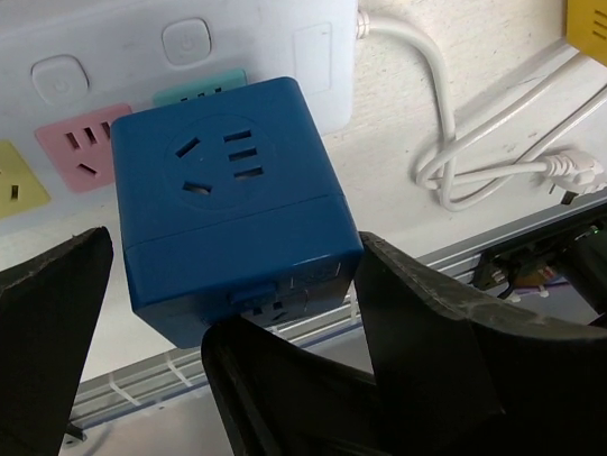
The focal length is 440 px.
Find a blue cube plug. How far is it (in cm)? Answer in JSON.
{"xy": [237, 222], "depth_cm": 11.5}
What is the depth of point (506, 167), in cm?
29.8
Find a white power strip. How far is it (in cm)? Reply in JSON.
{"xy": [259, 3], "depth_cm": 14.1}
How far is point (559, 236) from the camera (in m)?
0.396
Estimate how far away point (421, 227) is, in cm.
32.7
